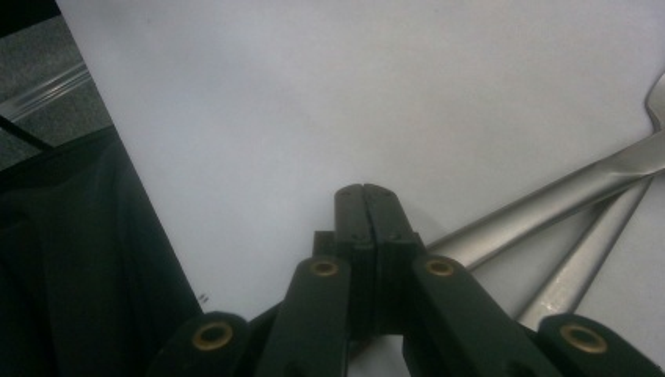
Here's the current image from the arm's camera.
the point at 554,117 depth: 124mm
the point at 557,77 depth value: 130mm
the point at 381,178 observed depth: 120mm
depth excess of the point at 68,22 over the point at 231,200: 49mm
